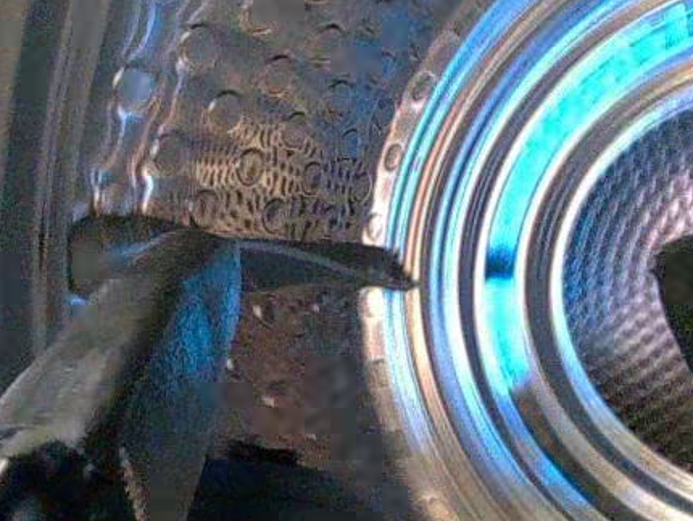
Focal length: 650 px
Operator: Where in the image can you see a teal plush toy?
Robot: no teal plush toy in view
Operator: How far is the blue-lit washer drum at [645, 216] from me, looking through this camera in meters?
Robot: 0.507 m
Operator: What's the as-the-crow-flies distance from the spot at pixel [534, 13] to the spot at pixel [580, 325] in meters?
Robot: 0.250 m
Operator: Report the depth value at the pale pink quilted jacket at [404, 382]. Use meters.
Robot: no pale pink quilted jacket in this image
